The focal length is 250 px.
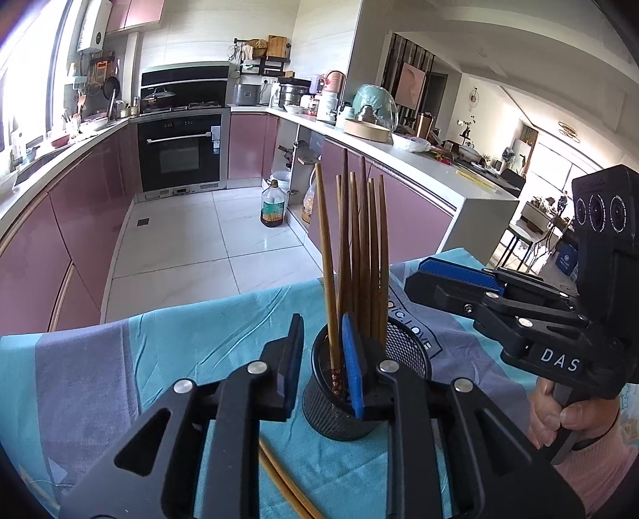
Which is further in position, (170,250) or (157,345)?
(170,250)

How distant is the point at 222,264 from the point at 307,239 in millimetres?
564

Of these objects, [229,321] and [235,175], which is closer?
[229,321]

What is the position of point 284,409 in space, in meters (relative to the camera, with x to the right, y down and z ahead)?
(-0.011, 0.046, 0.063)

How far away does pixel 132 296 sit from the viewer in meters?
1.029

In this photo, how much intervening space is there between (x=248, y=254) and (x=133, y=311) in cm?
78.0

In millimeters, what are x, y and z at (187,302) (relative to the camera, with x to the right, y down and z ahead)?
(-682, 226, 1107)

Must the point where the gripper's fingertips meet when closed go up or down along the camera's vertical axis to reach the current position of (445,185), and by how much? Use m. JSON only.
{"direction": "up", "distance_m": 0.248}

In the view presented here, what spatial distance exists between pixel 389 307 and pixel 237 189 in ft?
7.076

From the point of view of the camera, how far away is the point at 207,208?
1818 mm

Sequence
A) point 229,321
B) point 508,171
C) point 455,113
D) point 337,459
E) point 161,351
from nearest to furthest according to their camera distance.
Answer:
point 337,459, point 161,351, point 229,321, point 508,171, point 455,113

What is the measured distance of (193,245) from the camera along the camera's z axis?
1.449m

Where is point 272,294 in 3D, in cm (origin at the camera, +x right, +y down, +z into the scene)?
(-6.2, 4.7, 30.8)

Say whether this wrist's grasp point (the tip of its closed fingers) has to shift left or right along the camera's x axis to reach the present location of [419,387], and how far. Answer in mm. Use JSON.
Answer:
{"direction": "right", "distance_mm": 30}

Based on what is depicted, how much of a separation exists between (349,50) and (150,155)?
1.731 m

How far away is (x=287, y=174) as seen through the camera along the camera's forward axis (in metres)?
1.759

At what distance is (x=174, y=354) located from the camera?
8.38 inches

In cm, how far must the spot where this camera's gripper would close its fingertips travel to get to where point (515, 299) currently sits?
14.0

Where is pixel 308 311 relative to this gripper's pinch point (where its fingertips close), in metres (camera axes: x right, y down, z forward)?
(-0.016, 0.033, 0.171)

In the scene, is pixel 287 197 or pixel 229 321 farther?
pixel 287 197

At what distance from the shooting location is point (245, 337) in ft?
0.841

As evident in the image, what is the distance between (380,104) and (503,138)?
4.996 meters

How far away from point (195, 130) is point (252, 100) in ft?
1.827

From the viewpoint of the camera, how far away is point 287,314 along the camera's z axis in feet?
0.959

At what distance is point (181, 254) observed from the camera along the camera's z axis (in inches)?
53.48

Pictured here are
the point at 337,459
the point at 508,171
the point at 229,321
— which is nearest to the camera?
the point at 337,459

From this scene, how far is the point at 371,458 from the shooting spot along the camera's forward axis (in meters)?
0.171
